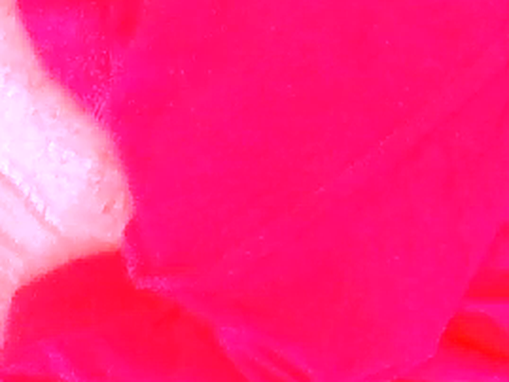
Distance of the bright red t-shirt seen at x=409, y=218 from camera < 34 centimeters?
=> Yep.
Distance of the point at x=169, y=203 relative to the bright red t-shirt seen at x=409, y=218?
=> Just about 6.1 centimeters.
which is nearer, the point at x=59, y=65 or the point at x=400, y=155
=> Pretty sure it's the point at x=400, y=155.
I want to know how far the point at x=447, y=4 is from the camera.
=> I'd say 18.8 centimeters.
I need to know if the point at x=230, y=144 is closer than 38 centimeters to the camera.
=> Yep.
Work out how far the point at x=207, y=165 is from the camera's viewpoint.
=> The camera is 18.2 centimeters from the point at x=207, y=165.
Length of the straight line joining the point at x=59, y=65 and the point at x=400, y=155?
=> Around 10.4 centimeters, point to point.
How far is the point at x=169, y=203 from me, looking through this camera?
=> The point at x=169, y=203 sits about 18.1 centimeters away.
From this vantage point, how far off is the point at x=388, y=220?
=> 18.7 centimeters.
